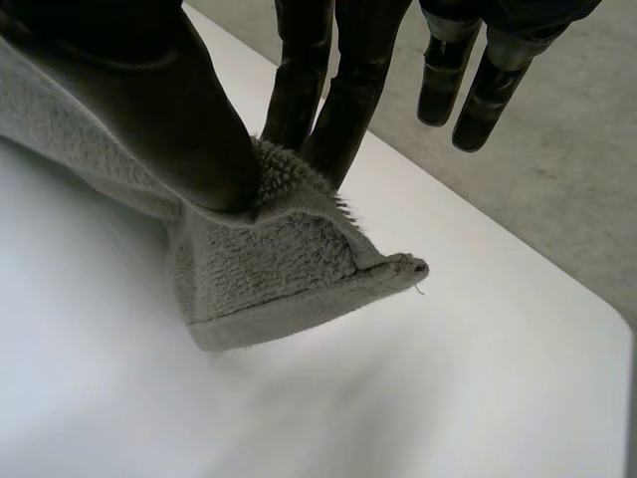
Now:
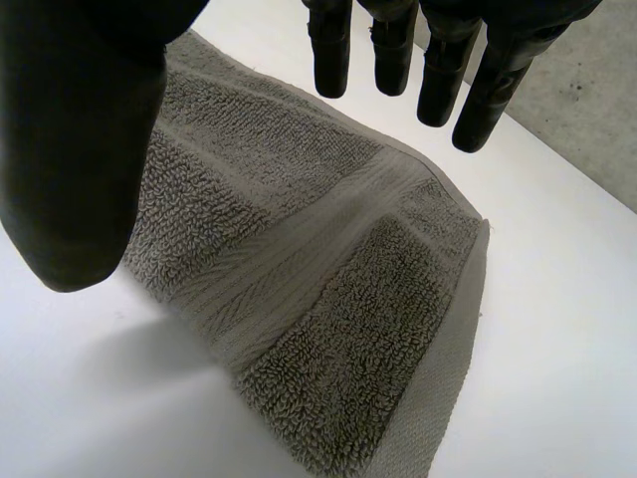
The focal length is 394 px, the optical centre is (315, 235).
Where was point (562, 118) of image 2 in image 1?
[422, 143]
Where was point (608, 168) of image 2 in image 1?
[456, 178]
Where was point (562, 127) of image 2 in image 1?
[423, 150]
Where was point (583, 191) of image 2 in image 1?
[438, 198]
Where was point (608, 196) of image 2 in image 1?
[458, 199]
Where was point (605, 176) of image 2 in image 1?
[456, 184]
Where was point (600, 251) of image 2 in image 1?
[440, 244]
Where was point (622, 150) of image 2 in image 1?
[462, 164]
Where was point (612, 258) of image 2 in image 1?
[448, 248]
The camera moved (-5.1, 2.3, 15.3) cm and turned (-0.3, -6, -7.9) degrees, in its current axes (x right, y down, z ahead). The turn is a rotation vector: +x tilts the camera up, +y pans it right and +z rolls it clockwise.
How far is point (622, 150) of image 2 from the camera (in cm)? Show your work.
In image 1: (462, 164)
Lens distortion: small
With the camera's turn undone = (462, 164) rotated by (0.3, 6, 7.9) degrees = (520, 183)
Disparity in x = 520 - 622 = -102 px
Pixels from centre = 520 - 315 = 205 px
Depth = (focal length * move right - pixels from centre * move ahead) / disparity = (394 * (-5.1) - 205 * 15.3) / (-102) = (-2009.4 - 3136.5) / (-102) = -5145.9 / (-102) = 50.4 cm
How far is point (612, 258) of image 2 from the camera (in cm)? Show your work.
In image 1: (448, 248)
Lens distortion: small
With the camera's turn undone = (448, 248) rotated by (0.3, 6, 7.9) degrees = (493, 268)
Disparity in x = 493 - 612 = -119 px
Pixels from centre = 493 - 315 = 178 px
Depth = (focal length * move right - pixels from centre * move ahead) / disparity = (394 * (-5.1) - 178 * 15.3) / (-119) = (-2009.4 - 2723.4) / (-119) = -4732.8 / (-119) = 39.8 cm
